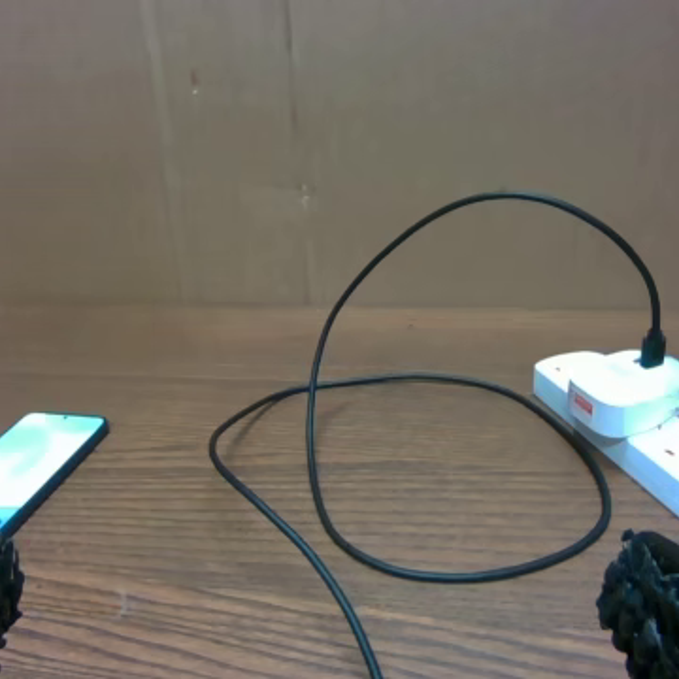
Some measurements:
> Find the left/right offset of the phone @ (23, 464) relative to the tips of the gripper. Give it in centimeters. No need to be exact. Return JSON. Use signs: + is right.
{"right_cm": -21}
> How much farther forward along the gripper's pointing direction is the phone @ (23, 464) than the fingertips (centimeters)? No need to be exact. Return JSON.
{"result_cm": 27}
